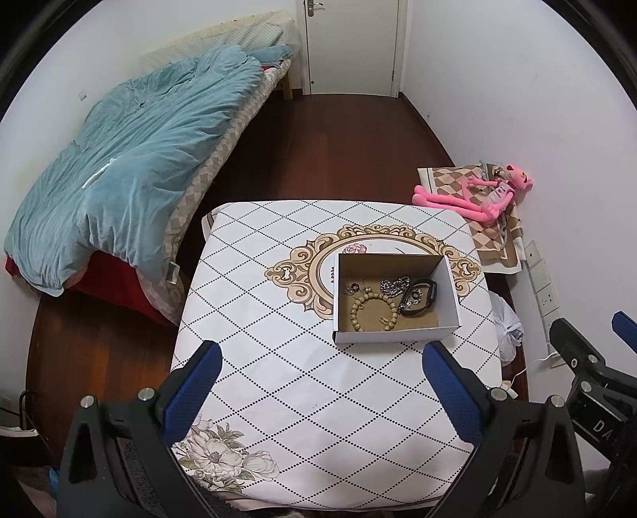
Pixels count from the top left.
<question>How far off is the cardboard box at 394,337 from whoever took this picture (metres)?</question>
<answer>about 0.326 metres</answer>
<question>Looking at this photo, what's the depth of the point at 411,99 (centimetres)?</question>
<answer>about 165.6 centimetres</answer>
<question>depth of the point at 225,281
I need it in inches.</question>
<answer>about 16.7 inches</answer>
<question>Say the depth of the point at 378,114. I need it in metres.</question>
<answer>about 1.673 metres</answer>
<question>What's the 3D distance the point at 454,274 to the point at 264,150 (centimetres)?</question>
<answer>about 139.9 centimetres</answer>
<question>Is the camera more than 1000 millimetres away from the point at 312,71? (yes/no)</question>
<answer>yes</answer>
